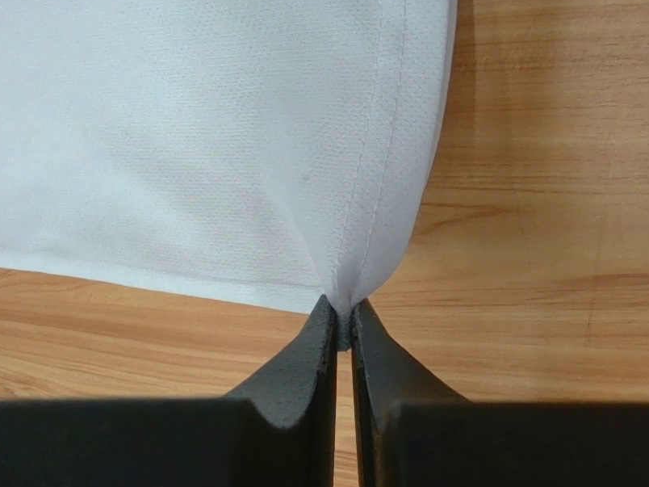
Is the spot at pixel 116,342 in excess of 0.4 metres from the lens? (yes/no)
No.

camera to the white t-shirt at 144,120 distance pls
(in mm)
The white t-shirt at 144,120 sits about 175 millimetres away.

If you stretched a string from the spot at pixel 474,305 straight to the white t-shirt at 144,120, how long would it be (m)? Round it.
Looks like 0.13 metres.

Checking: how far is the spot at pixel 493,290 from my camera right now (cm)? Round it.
About 17 centimetres.

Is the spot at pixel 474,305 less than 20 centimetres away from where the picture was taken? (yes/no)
Yes.

